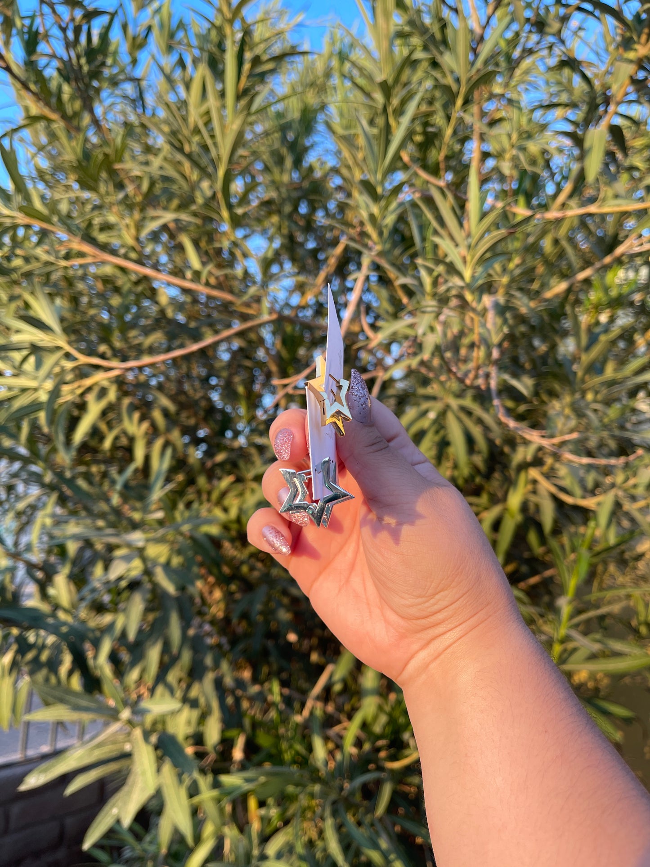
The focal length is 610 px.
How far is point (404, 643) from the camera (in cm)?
32.3
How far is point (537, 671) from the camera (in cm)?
27.0
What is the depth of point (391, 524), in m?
0.297
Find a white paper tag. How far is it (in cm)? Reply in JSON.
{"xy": [313, 406], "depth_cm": 21.4}
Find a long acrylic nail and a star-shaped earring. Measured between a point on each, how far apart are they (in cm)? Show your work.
Long acrylic nail: at (359, 398), depth: about 27.3 cm
Star-shaped earring: at (330, 398), depth: about 21.7 cm
Difference across the image: about 1.4 cm
Depth difference = 27.3 - 21.7 = 5.6 cm
Straight-line distance = sqrt(difference across the image^2 + depth difference^2) = sqrt(1.4^2 + 5.6^2) = 5.8 cm
